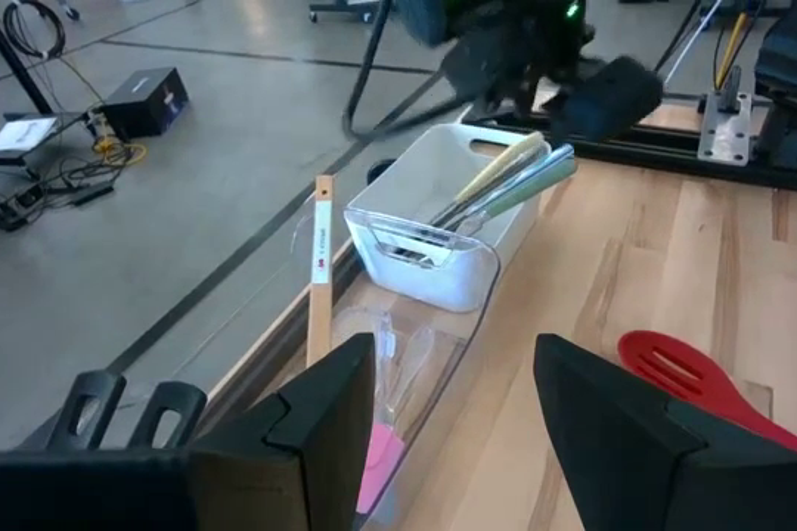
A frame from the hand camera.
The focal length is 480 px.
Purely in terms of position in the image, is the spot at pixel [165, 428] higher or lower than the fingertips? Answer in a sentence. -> In the image, the spot at pixel [165, 428] appears lower than the fingertips.
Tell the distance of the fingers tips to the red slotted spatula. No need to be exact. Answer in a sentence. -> That's about 318mm.
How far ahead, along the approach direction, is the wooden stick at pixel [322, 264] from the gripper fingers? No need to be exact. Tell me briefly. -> 253mm from the fingertips.
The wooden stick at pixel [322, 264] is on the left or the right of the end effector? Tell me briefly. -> Left, I think.
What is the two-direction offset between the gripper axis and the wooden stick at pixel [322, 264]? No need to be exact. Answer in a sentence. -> Shift 81mm left and 67mm down.
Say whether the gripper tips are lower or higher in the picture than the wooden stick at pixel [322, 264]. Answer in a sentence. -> In the picture, the gripper tips appear lower than the wooden stick at pixel [322, 264].
